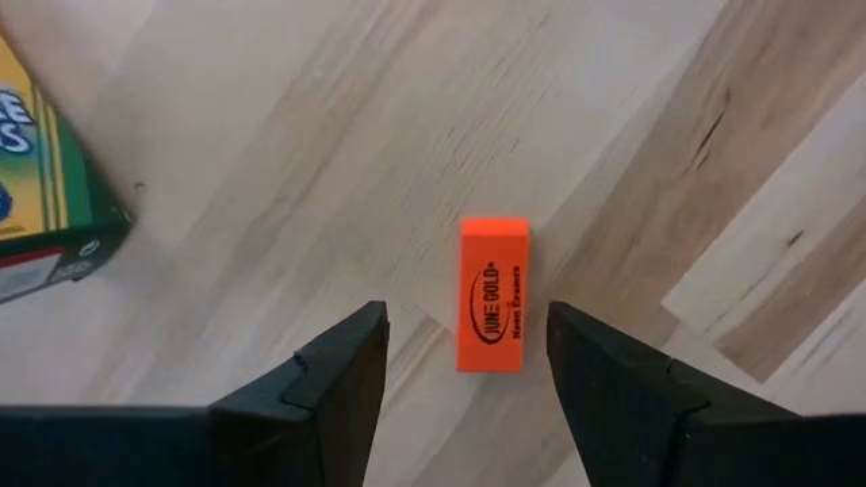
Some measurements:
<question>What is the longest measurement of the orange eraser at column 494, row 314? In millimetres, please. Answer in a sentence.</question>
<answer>The real-world length of the orange eraser at column 494, row 314 comes to approximately 45 mm.</answer>
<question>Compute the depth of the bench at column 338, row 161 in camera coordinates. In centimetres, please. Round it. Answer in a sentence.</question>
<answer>The z-distance from the camera to the bench at column 338, row 161 is 13 cm.</answer>
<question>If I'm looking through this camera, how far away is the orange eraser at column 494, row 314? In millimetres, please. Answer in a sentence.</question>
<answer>The orange eraser at column 494, row 314 sits 126 mm from the camera.</answer>
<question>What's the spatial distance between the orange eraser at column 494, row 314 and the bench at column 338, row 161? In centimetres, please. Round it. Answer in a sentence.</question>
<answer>The 3D distance between the orange eraser at column 494, row 314 and the bench at column 338, row 161 comes to 6 cm.</answer>
